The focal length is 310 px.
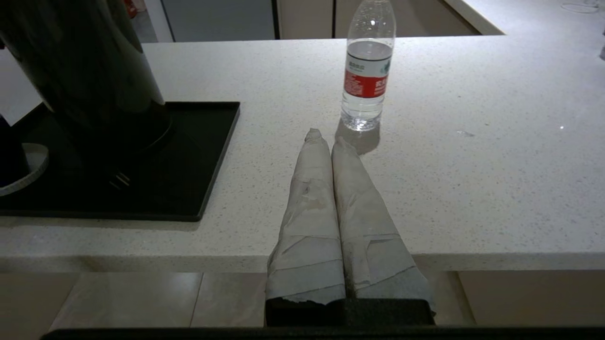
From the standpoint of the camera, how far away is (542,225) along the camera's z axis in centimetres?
33.8

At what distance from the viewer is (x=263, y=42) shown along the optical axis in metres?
0.719

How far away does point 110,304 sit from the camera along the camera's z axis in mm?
1022

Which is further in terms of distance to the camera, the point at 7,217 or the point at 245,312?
the point at 245,312

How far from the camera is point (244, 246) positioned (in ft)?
1.072

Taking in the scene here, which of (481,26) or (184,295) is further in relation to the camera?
(184,295)

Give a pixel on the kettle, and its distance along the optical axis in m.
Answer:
(89, 66), 0.330 m

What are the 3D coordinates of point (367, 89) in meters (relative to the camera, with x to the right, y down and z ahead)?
(0.086, -0.114, 0.419)

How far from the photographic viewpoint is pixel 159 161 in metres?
0.418

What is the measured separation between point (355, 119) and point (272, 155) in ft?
0.450

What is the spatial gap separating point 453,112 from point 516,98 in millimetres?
129

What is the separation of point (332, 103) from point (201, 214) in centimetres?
29.3

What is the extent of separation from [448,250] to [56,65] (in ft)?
1.512

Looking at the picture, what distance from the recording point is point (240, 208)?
362mm

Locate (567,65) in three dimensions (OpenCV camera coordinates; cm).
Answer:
(52.3, -21.4, 60.1)

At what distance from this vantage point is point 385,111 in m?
0.499

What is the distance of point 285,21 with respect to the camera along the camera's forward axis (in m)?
1.722

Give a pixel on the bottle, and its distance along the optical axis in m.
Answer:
[366,80], 0.411 m

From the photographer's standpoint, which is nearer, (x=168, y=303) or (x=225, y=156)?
(x=225, y=156)
